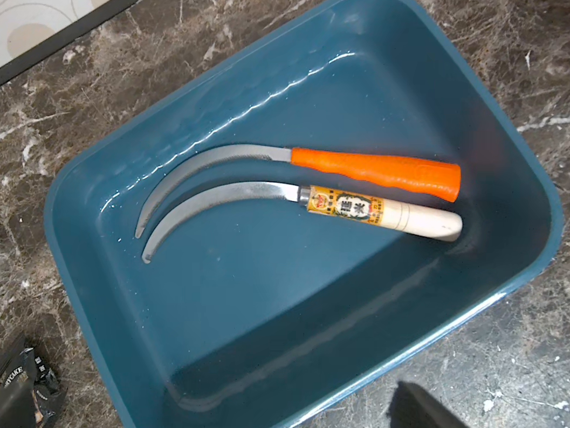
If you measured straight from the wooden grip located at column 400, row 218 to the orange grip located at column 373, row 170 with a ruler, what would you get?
0.046 m
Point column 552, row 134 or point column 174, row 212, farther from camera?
point column 552, row 134
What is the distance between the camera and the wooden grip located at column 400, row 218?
0.334 m
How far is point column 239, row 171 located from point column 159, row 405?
0.206 m
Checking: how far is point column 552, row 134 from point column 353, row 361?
0.272 m
